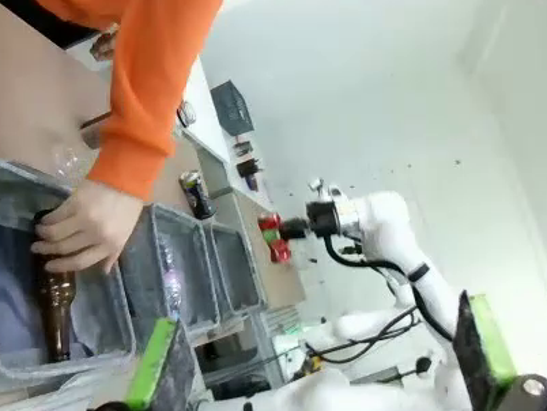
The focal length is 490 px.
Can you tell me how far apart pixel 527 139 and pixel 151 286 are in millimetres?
3175

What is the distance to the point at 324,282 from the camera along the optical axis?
11.340 feet

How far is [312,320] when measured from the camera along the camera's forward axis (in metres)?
3.42

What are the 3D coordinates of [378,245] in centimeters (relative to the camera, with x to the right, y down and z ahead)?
(24.2, 9.2, 111.1)

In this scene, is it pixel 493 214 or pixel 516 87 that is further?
pixel 493 214

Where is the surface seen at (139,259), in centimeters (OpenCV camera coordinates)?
(-20.3, 8.3, 72.8)

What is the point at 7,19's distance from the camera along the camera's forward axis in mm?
669

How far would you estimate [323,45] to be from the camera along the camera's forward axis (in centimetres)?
303.0

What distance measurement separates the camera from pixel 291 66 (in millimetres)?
3187

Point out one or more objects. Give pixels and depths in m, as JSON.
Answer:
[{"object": "brown bottle", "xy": [53, 309], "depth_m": 0.559}]

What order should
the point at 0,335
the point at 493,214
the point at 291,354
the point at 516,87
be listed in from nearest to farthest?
the point at 0,335
the point at 291,354
the point at 516,87
the point at 493,214

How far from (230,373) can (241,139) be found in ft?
3.77

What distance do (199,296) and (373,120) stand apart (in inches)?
114.88

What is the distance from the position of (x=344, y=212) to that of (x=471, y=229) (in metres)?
2.60

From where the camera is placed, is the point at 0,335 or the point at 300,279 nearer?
the point at 0,335

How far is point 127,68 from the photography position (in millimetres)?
525

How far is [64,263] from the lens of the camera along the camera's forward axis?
55.4 cm

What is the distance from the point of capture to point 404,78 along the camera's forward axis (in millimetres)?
3632
